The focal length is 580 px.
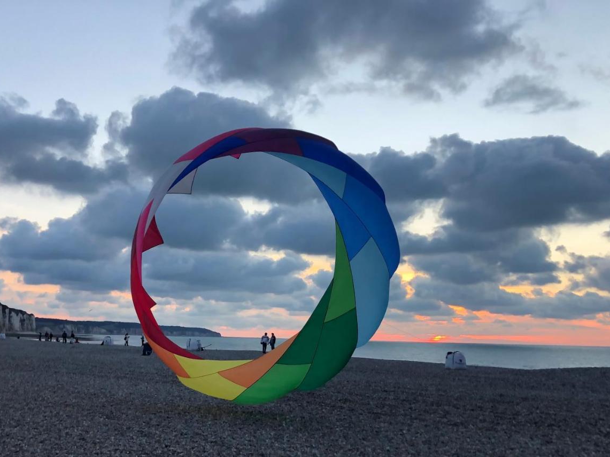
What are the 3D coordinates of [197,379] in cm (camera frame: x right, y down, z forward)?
(-225, 317, 1211)

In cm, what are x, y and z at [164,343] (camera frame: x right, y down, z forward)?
(-306, 250, 1263)

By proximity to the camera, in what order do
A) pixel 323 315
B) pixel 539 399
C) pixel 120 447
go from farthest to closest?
pixel 539 399 > pixel 323 315 > pixel 120 447

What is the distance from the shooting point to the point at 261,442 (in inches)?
398

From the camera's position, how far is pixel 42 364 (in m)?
24.7

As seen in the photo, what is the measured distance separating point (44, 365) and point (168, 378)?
737cm

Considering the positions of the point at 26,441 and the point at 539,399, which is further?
the point at 539,399

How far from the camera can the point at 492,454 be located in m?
10.1

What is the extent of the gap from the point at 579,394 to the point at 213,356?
21.9m

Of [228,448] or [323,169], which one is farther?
[323,169]

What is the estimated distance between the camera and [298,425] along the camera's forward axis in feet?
38.8

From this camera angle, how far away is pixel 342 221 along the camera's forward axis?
13254mm

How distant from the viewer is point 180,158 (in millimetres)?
12801

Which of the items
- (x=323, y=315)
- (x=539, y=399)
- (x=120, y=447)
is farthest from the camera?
(x=539, y=399)

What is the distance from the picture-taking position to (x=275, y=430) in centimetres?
1122

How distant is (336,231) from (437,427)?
15.6 ft

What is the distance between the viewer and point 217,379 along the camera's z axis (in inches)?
471

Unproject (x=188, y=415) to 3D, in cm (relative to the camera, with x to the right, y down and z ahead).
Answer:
(-246, 398, 1231)

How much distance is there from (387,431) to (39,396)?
892cm

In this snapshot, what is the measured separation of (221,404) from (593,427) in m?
8.59

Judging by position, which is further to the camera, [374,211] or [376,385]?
[376,385]

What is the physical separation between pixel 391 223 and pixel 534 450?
539 centimetres

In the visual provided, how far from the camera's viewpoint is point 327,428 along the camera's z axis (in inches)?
461
